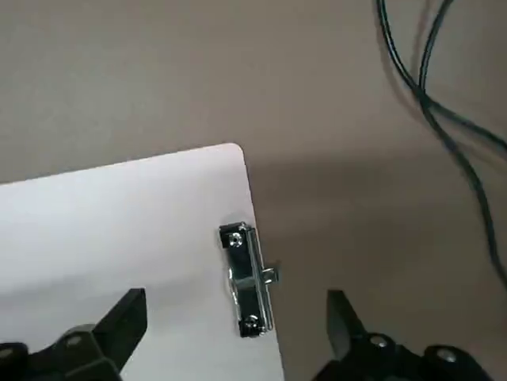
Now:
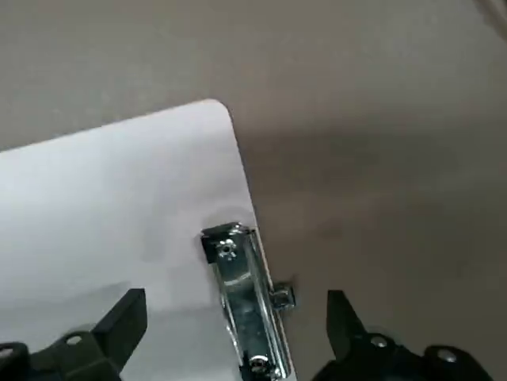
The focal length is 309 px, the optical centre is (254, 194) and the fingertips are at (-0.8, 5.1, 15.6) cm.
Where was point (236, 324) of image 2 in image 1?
[238, 291]
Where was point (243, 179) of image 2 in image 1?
[248, 195]
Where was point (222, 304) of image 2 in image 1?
[229, 276]
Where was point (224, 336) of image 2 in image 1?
[228, 300]
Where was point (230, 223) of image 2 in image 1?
[239, 222]
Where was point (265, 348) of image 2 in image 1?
[256, 310]
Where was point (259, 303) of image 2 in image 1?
[254, 278]
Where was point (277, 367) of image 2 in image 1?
[263, 324]
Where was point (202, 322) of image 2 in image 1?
[212, 289]
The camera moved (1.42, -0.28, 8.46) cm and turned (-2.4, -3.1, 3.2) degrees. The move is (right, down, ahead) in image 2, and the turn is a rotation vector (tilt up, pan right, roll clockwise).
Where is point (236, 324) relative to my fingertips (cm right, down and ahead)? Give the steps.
In image 1: (238, 291)
Lens distortion: small
With the camera's turn undone = (238, 291) rotated by (2.4, 3.1, -3.2) degrees = (260, 277)
Shift in y = 277 - 324 = -47 px
Pixels from centre = 277 - 194 = 83 px
Depth = (focal length · move down - pixels from centre · move ahead) / shift = (309 · (-0.28) - 83 · 8.46) / (-47) = (-86.52 - 702.18) / (-47) = -788.7 / (-47) = 16.8 cm
Right of the camera = (x - centre x) · depth / focal length = (236 - 254) · 16.8 / 309 = -1.0 cm
Down from the camera = (y - centre y) · depth / focal length = (324 - 194) · 16.8 / 309 = 7.1 cm
Offset = (right, down, depth) - fingertips = (-1.0, 7.1, 16.8) - (-0.8, 5.1, 15.6) = (-0.2, 2.0, 1.2) cm
Between the fingers? no
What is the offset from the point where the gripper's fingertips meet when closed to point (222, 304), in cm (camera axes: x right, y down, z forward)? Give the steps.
In image 1: (229, 276)
Lens distortion: small
With the camera's turn undone = (229, 276) rotated by (2.4, 3.1, -3.2) degrees = (250, 263)
Shift in y = 263 - 304 = -41 px
Pixels from centre = 263 - 194 = 69 px
Depth = (focal length · move down - pixels from centre · move ahead) / shift = (309 · (-0.28) - 69 · 8.46) / (-41) = (-86.52 - 583.74) / (-41) = -670.26 / (-41) = 16.3 cm
Right of the camera = (x - centre x) · depth / focal length = (222 - 254) · 16.3 / 309 = -1.7 cm
Down from the camera = (y - centre y) · depth / focal length = (304 - 194) · 16.3 / 309 = 5.8 cm
Offset = (right, down, depth) - fingertips = (-1.7, 5.8, 16.3) - (-0.8, 5.1, 15.6) = (-0.9, 0.7, 0.7) cm
Between the fingers? maybe
